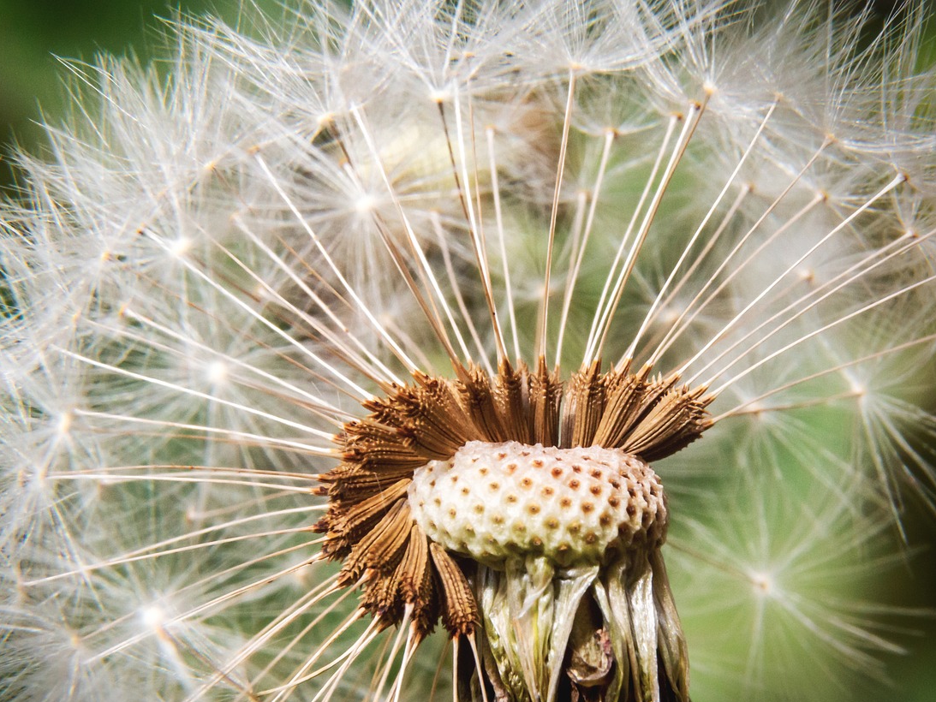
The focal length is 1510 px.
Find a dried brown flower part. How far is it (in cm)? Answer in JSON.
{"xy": [464, 420], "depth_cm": 4.8}
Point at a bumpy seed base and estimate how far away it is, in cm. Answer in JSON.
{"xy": [538, 502], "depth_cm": 4.6}
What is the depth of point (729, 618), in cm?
6.2
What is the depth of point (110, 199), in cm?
5.4
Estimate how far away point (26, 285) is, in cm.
5.4
